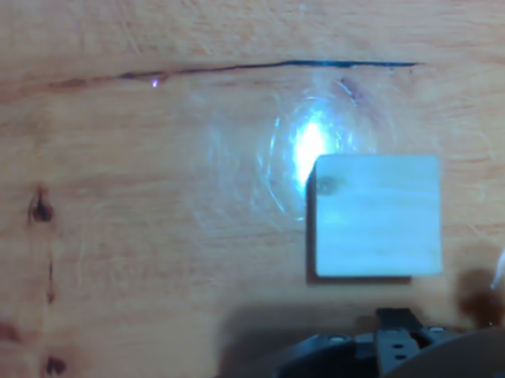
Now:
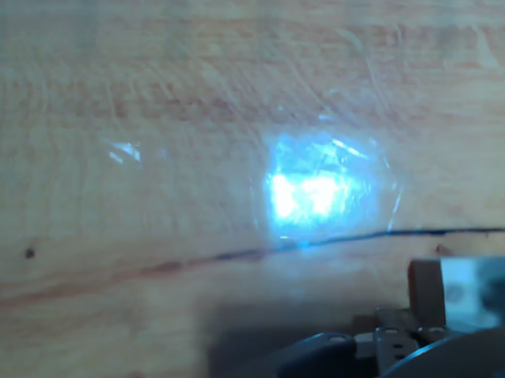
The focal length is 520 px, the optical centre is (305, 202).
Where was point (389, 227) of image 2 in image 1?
[296, 57]
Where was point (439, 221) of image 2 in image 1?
[346, 54]
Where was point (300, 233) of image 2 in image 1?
[205, 56]
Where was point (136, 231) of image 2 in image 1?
[44, 46]
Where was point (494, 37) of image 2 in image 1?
out of view
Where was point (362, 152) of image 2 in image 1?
out of view
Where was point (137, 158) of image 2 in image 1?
out of view
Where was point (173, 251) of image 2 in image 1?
[79, 68]
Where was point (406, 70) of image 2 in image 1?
out of view
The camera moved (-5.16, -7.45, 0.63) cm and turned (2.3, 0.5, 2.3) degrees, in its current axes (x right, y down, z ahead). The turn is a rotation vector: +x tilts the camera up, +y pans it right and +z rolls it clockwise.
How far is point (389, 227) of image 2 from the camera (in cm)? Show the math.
Match in image 1: (296, 57)
Lens distortion: small
Without the rotation = (296, 57) rotated by (-2.3, -0.5, -2.3) degrees = (286, 80)
Shift in y = 80 − 227 = -147 px
Pixels from centre = 80 − 202 = -122 px
Depth = (focal length × move down − pixels from centre × move ahead) / shift = (520 × (-7.45) − (-122) × 0.63) / (-147) = (-3874 − (-76.86)) / (-147) = -3797.14 / (-147) = 25.8 cm
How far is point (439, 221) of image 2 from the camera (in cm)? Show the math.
Match in image 1: (346, 54)
Lens distortion: small
Without the rotation = (346, 54) rotated by (-2.3, -0.5, -2.3) degrees = (336, 75)
Shift in y = 75 − 221 = -146 px
Pixels from centre = 75 − 202 = -127 px
Depth = (focal length × move down − pixels from centre × move ahead) / shift = (520 × (-7.45) − (-127) × 0.63) / (-146) = (-3874 − (-80.01)) / (-146) = -3793.99 / (-146) = 26.0 cm
